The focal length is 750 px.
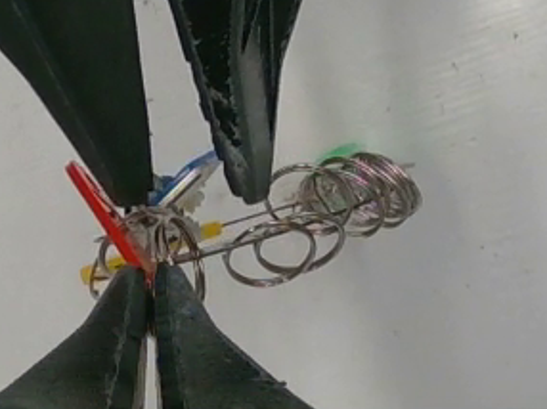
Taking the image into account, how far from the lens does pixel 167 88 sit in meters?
0.409

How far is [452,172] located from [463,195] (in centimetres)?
1.2

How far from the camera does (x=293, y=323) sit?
408mm

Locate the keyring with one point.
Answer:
(308,236)

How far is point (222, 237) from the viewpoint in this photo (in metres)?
0.412

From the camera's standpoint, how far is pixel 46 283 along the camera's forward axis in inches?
17.59

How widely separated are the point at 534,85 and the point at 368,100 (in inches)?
2.93

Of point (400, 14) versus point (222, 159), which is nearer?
point (222, 159)

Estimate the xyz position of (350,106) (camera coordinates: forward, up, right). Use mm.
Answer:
(384, 49, 37)

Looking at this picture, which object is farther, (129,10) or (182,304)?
(129,10)

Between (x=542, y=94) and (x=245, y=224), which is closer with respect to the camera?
(x=542, y=94)

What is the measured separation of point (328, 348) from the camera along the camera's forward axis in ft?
1.330

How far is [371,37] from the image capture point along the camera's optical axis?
37.7 cm

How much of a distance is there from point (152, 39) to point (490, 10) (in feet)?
0.563

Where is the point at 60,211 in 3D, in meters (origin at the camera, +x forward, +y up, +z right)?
(0.437, -0.004, -0.128)

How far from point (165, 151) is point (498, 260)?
179mm

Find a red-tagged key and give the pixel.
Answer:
(104,216)

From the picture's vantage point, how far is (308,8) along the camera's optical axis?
1.255 feet

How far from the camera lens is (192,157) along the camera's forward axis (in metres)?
0.411
